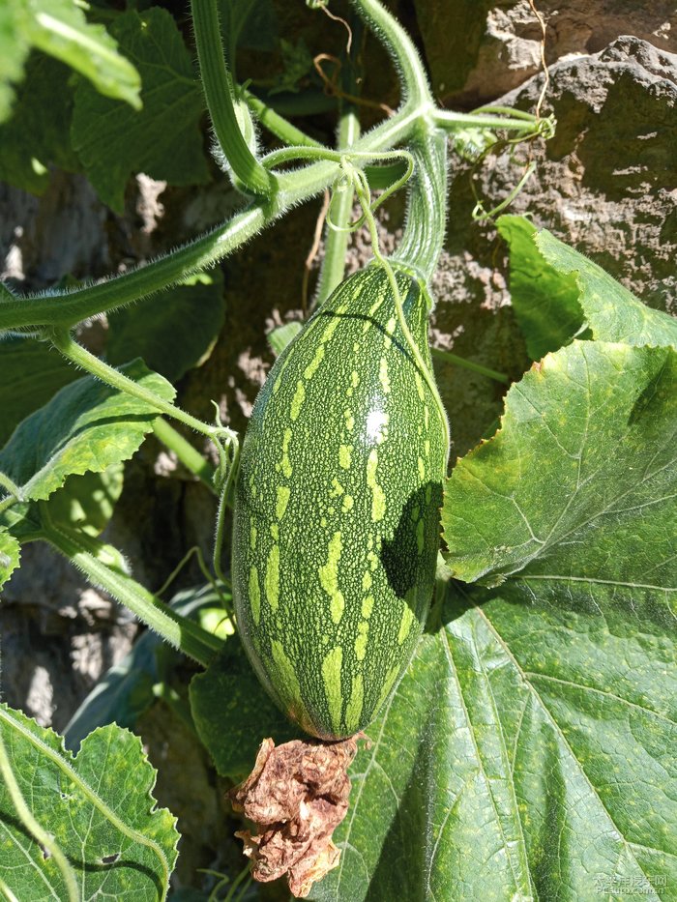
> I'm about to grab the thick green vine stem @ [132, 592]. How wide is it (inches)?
Approx. 0.5 inches.
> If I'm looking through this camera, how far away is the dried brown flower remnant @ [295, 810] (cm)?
Approx. 49.5 centimetres.
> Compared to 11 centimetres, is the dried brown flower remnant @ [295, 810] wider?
No.
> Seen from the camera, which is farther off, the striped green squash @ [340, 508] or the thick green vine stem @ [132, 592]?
The thick green vine stem.
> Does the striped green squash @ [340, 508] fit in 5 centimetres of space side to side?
No.
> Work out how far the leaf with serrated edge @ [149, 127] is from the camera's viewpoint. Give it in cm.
Approx. 66.7 centimetres.
